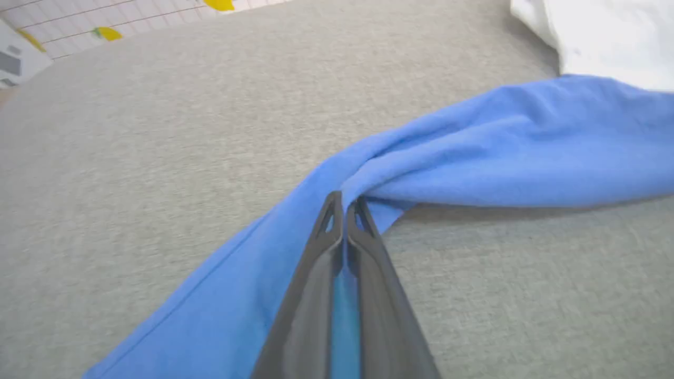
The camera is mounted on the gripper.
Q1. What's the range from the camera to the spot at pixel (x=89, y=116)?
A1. That's 20.9 centimeters.

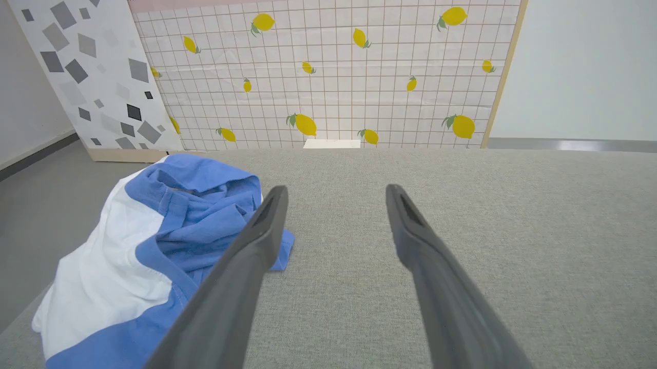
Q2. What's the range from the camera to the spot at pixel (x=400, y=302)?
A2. That's 21.8 centimeters.

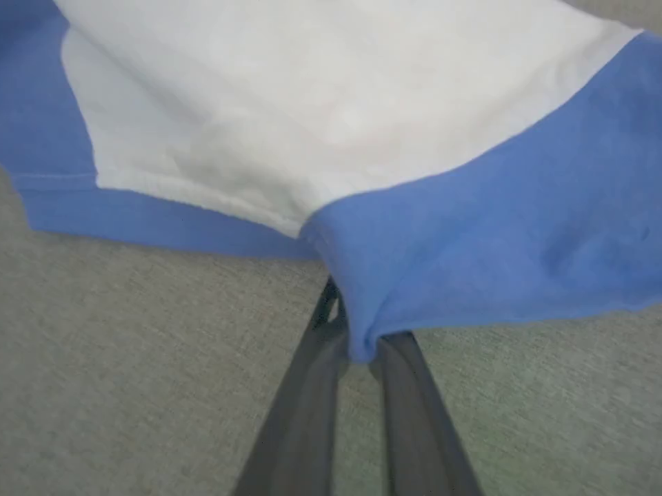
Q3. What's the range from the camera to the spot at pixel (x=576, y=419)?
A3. That's 10.2 centimeters.

